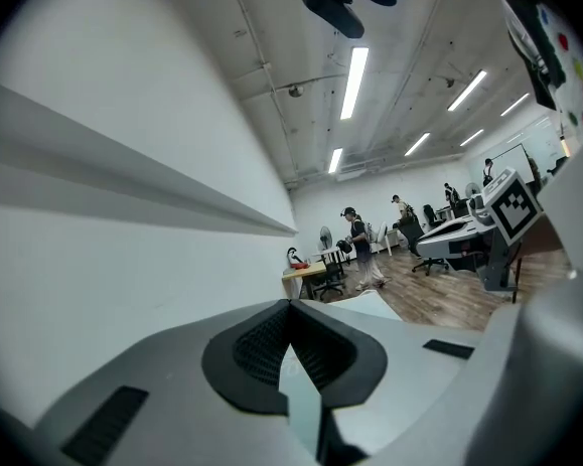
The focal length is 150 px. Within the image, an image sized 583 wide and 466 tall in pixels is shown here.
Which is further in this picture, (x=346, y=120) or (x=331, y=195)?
(x=331, y=195)

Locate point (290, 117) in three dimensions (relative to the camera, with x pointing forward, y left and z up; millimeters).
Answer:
(2333, 13, 2121)

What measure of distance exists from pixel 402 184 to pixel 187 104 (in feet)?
21.373

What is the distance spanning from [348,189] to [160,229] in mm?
5598

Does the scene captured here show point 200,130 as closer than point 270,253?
Yes

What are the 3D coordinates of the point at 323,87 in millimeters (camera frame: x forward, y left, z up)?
(1816, -536, 2366)

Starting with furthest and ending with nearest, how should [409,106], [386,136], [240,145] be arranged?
[386,136] → [409,106] → [240,145]

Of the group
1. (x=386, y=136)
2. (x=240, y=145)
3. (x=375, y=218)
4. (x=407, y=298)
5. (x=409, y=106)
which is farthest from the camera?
(x=375, y=218)

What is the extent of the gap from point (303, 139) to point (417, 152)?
4758 mm

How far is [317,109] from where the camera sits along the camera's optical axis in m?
2.289

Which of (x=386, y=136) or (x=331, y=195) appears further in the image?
(x=331, y=195)

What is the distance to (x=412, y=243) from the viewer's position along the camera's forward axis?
232.6cm

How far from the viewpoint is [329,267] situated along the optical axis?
9.610ft

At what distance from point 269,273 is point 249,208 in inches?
31.66

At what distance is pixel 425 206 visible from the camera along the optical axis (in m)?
4.589

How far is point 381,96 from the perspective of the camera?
2.118m

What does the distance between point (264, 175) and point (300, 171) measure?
117.43 inches

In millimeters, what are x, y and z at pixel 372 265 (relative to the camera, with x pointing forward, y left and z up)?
(2512, -1443, -589)

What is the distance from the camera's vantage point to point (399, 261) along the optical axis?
3.392 metres

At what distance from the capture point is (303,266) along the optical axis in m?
2.354

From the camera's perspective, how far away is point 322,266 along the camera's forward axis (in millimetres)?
2158

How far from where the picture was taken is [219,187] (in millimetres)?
693

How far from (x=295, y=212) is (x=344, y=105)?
391.3cm
